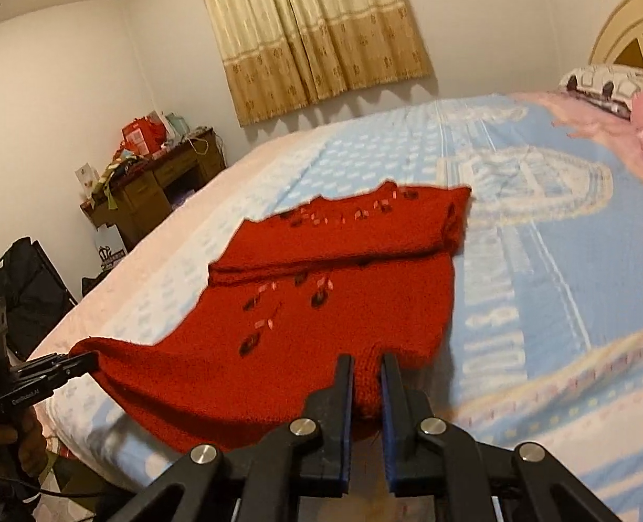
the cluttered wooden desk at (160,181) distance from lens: 205.9 cm
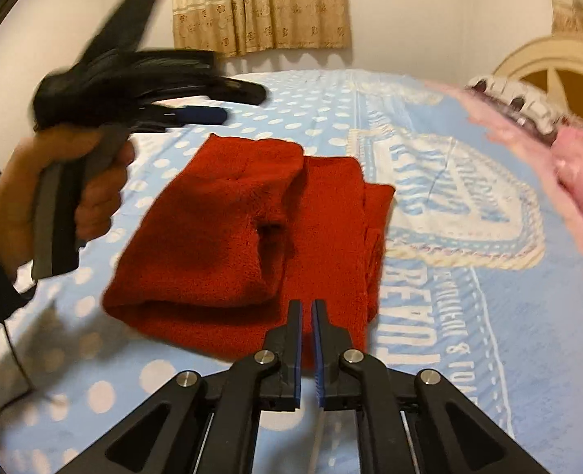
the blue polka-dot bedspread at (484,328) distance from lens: 14.1 cm
